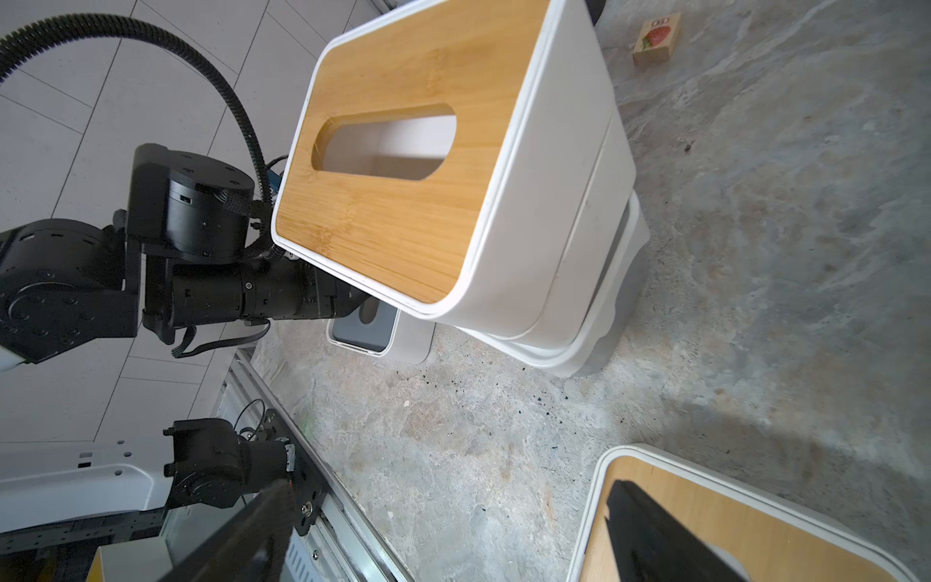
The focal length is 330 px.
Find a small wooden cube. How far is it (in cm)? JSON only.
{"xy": [661, 31], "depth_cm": 29.0}
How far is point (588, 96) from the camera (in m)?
0.128
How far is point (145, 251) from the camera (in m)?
0.223
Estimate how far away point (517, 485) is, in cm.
28.6
